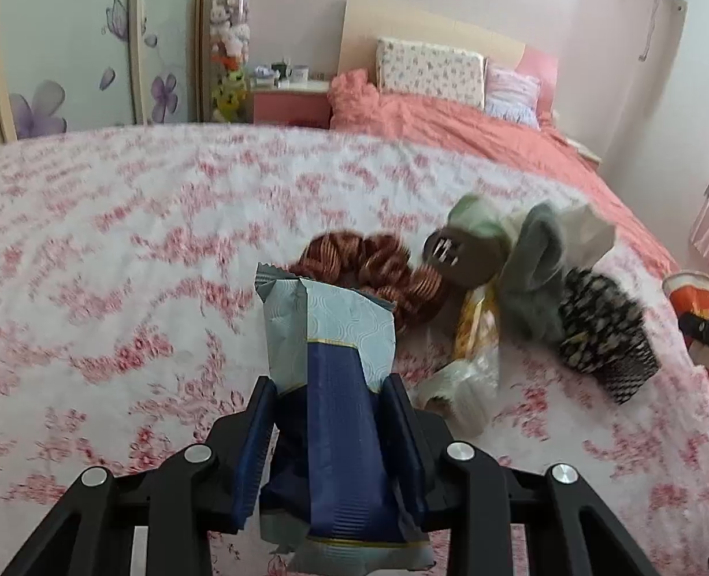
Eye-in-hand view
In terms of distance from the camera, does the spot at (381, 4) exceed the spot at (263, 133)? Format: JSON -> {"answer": true}
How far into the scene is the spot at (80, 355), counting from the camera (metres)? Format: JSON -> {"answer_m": 0.162}
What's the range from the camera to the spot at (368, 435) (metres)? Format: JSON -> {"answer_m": 0.088}
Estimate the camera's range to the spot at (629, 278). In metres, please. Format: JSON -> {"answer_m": 0.337}
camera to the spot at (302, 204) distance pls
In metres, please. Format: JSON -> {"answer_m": 0.310}
